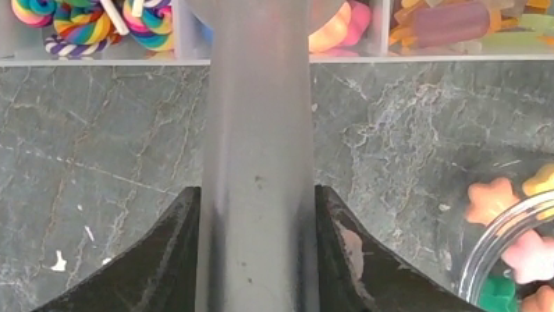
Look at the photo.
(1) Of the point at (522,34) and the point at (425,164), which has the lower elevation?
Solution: The point at (425,164).
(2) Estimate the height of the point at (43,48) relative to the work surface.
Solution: Approximately 0.028 m.
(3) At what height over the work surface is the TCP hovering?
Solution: Approximately 0.121 m.
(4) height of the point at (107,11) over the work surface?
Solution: Approximately 0.034 m.
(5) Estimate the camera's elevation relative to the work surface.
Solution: Approximately 0.263 m.
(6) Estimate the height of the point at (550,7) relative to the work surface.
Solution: Approximately 0.034 m.
